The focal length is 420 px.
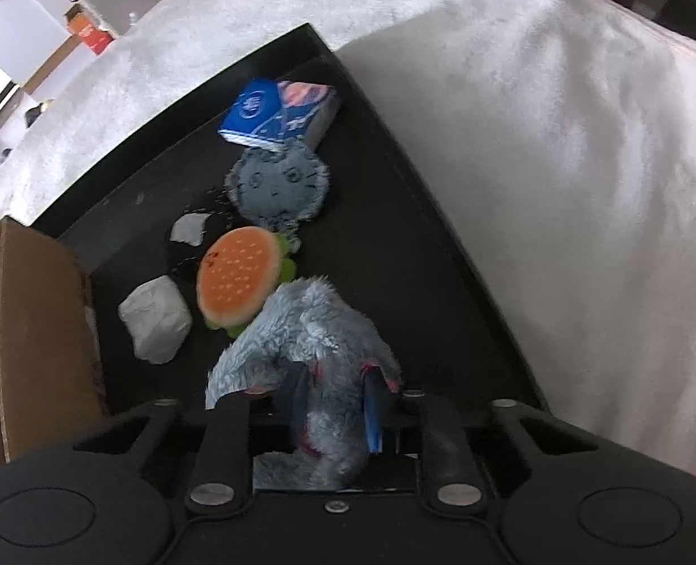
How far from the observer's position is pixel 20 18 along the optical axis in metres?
1.42

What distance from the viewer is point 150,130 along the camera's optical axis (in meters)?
0.27

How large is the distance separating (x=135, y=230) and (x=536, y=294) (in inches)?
10.24

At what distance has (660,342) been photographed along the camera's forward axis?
14.7cm

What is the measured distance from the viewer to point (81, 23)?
1352 mm

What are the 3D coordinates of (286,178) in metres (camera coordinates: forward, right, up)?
(0.220, -0.033, 0.056)

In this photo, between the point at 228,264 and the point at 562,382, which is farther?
the point at 228,264

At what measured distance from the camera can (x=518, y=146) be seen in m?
0.20

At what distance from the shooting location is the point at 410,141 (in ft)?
0.72

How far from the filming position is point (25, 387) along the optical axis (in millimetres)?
170

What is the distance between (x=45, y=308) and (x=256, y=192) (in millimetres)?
151

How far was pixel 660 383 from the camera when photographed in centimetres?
14.2

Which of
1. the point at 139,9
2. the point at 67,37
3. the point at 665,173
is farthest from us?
the point at 67,37

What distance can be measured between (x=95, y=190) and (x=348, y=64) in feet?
0.74

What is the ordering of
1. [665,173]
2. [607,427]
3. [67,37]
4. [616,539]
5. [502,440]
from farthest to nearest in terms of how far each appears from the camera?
[67,37]
[665,173]
[607,427]
[502,440]
[616,539]

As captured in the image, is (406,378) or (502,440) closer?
(502,440)

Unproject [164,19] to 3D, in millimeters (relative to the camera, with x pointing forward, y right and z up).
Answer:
(432, -238, 344)

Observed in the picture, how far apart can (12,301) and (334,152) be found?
0.21 m

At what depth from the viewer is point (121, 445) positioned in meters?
0.08

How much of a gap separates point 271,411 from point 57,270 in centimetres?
22.0

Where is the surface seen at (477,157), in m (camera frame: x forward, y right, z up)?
(0.204, 0.068, 0.065)

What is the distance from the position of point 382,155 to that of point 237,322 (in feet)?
0.39
